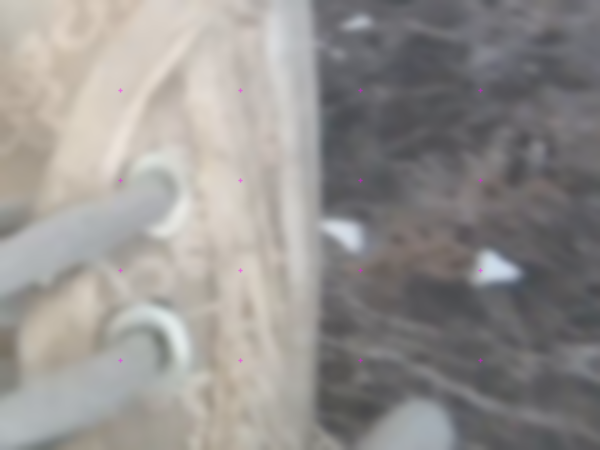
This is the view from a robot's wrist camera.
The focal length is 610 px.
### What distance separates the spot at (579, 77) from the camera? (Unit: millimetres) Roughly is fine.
141 millimetres

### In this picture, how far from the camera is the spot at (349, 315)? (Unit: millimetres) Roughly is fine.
128 millimetres

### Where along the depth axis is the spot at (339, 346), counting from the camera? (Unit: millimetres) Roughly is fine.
128 millimetres

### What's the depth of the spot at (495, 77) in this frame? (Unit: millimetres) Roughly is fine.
136 millimetres

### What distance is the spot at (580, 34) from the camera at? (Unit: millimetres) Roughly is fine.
141 millimetres

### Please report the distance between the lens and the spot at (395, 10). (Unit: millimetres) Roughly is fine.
131 millimetres

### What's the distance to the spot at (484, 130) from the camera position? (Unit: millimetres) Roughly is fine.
136 millimetres

